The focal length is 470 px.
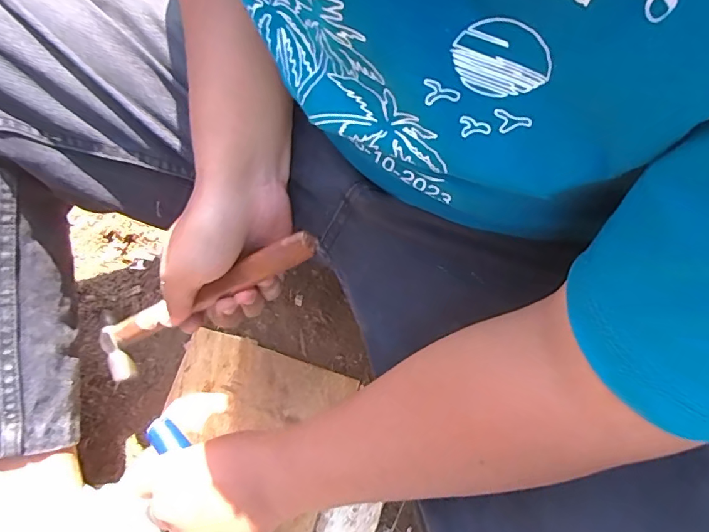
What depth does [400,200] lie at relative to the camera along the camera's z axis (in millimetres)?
304

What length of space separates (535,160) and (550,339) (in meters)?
0.080

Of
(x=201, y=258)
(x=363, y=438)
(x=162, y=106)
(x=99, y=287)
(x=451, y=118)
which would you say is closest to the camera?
(x=451, y=118)

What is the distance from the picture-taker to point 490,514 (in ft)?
0.883

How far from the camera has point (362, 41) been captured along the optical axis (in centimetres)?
19.0

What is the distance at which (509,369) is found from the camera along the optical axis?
0.218 metres

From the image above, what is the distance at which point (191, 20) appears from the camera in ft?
0.976

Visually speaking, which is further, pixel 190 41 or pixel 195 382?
pixel 195 382

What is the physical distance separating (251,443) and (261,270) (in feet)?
0.425

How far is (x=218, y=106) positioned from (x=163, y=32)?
0.307 ft

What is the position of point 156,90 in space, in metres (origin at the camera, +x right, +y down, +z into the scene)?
(-0.139, -0.123, 0.333)

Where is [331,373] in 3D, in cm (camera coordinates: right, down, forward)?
(-2.3, 10.9, 48.0)

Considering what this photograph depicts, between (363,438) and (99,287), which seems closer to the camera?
(363,438)

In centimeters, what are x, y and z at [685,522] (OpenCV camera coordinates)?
(16.3, 12.6, 23.3)

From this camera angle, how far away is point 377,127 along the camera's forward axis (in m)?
0.227

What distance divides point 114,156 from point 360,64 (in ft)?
0.736

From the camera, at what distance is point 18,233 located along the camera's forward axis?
0.341 meters

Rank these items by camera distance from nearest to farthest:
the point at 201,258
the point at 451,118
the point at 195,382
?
the point at 451,118, the point at 201,258, the point at 195,382

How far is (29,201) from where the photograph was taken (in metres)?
0.350

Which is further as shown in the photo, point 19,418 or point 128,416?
point 128,416

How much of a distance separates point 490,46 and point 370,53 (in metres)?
0.050

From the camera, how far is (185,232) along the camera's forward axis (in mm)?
297

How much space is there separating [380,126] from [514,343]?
0.122m
